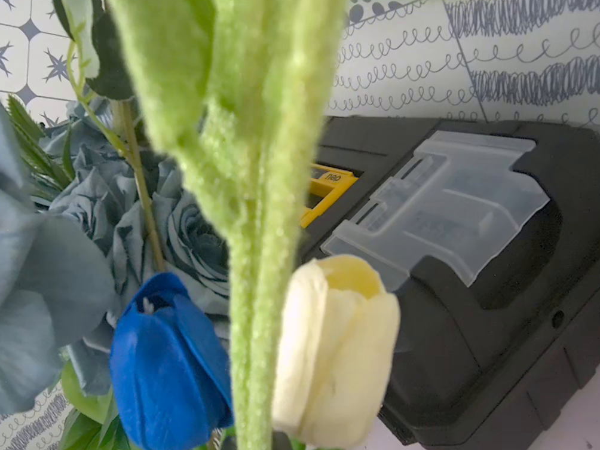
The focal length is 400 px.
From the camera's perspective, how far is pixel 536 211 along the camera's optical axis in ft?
0.82

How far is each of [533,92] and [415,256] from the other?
0.17 metres

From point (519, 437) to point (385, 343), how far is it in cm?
25.7

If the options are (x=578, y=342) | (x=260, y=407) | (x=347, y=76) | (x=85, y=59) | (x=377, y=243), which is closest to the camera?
(x=260, y=407)

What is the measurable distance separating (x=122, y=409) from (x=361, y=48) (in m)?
0.41

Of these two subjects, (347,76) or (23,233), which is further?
(347,76)

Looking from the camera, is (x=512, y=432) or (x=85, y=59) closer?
(x=85, y=59)

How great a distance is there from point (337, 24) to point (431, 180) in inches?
10.30

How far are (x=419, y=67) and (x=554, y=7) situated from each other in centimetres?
12.3

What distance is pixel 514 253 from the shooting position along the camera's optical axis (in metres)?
0.25

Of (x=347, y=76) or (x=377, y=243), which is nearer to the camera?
(x=377, y=243)

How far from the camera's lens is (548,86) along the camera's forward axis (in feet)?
1.03

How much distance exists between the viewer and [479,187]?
0.862 feet

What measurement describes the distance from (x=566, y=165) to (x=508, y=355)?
0.11m

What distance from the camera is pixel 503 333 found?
0.828ft

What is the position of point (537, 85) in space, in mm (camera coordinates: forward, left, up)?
(319, -170, 95)

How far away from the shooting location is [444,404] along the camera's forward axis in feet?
0.82

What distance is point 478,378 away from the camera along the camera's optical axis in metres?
0.25

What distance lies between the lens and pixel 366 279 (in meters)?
0.10

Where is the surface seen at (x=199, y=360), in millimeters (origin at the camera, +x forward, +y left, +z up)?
(96, 25, -31)

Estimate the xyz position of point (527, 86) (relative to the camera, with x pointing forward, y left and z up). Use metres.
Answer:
(0.325, -0.166, 0.096)

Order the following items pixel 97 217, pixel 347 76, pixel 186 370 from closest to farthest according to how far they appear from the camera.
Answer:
1. pixel 186 370
2. pixel 97 217
3. pixel 347 76

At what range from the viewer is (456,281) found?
0.774 ft
